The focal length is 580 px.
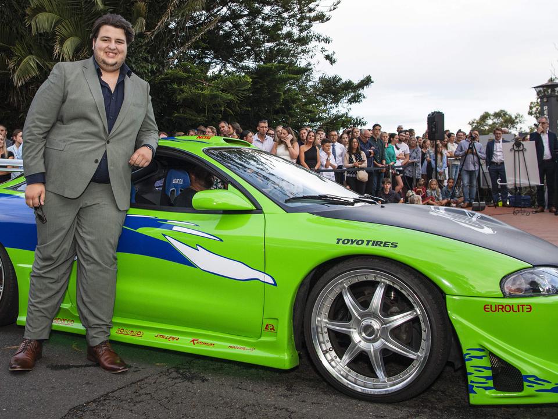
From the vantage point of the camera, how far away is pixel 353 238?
308cm

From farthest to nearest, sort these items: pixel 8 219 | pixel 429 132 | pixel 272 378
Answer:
pixel 429 132, pixel 8 219, pixel 272 378

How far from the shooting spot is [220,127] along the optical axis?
34.8 ft

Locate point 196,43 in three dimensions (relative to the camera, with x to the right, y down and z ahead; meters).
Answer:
(-2.90, -5.78, 20.30)

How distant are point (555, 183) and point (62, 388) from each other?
12019 millimetres

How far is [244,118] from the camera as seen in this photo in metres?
21.7

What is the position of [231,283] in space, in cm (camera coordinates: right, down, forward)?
(-27, 42, 331)

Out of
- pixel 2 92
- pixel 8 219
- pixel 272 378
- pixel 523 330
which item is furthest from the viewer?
pixel 2 92

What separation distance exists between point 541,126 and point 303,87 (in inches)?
530

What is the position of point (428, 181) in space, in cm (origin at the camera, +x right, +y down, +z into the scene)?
(370, -70, 1449)

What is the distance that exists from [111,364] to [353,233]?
1.68 meters

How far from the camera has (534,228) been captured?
32.8ft

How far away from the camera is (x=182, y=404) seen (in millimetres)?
3037

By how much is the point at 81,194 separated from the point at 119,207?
0.24 meters

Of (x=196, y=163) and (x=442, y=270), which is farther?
(x=196, y=163)

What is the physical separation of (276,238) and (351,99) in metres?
24.3

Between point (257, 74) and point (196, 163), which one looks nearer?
point (196, 163)

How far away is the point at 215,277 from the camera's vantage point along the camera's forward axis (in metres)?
3.35

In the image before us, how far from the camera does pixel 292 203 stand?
3.47 metres

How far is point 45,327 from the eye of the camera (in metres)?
3.69

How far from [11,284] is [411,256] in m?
2.87

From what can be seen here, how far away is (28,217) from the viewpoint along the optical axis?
407cm
